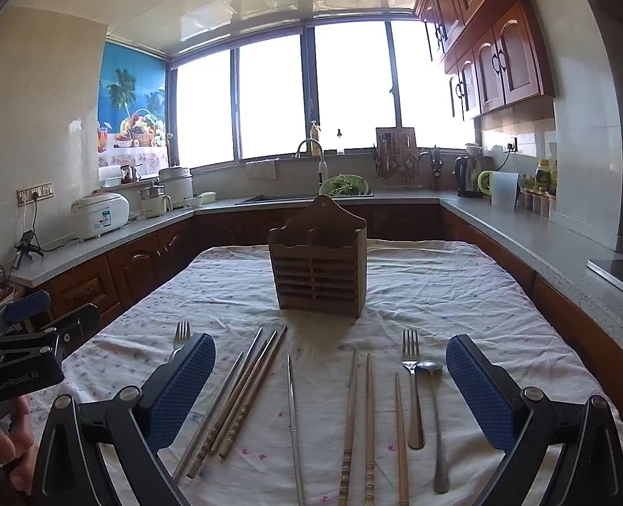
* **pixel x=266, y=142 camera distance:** 214.0 centimetres.
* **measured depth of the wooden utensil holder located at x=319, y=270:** 42.7 centimetres.
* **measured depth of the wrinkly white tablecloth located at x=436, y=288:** 48.4 centimetres.
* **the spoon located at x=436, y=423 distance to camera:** 21.2 centimetres.
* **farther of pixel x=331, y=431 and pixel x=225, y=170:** Pixel x=225, y=170.
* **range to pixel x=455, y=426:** 20.1 centimetres.
